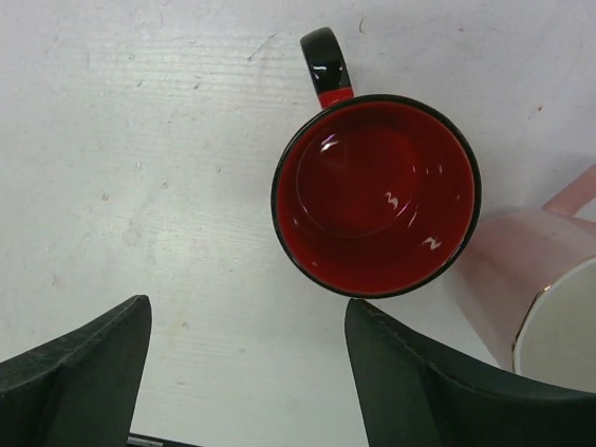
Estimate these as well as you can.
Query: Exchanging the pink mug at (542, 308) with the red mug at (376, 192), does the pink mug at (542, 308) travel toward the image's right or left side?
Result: left
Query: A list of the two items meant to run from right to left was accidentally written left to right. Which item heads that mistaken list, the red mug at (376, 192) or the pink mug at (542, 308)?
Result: the red mug
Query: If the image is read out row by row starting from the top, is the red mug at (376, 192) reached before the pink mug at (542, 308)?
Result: yes
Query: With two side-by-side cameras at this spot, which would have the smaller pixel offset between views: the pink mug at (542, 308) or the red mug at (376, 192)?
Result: the red mug
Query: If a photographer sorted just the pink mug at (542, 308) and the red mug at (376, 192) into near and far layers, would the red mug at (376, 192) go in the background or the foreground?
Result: the background
